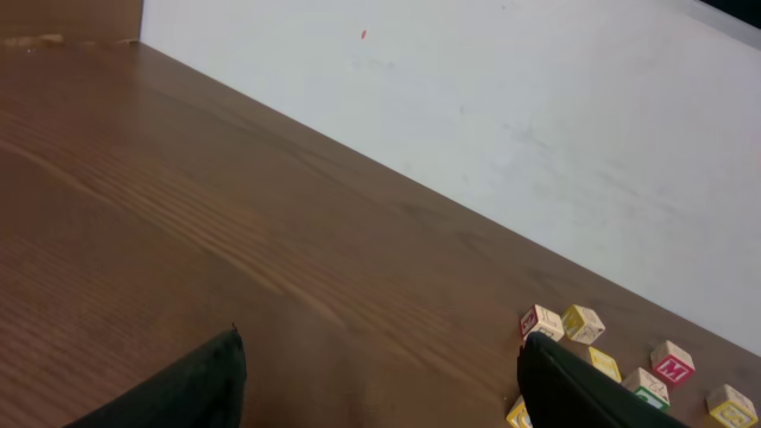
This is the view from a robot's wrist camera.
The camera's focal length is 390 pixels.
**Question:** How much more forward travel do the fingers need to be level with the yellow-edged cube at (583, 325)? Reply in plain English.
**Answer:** 10.2in more.

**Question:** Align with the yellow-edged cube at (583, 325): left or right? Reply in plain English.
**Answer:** The yellow-edged cube at (583, 325)? right.

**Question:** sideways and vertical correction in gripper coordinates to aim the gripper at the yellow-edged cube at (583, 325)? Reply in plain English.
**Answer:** Shift 8.7in to the right and 8.8in down.

